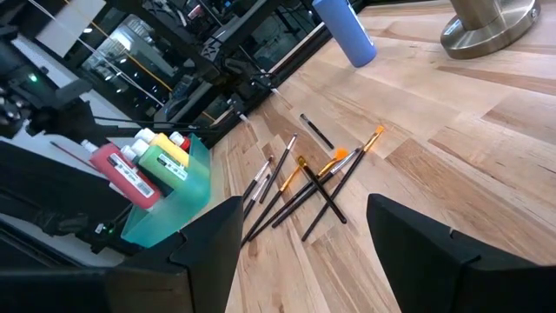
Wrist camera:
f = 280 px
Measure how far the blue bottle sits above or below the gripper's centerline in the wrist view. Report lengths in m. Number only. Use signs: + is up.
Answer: 0.096
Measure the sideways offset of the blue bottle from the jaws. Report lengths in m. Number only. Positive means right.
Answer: 0.079
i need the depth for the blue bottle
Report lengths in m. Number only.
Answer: 0.461
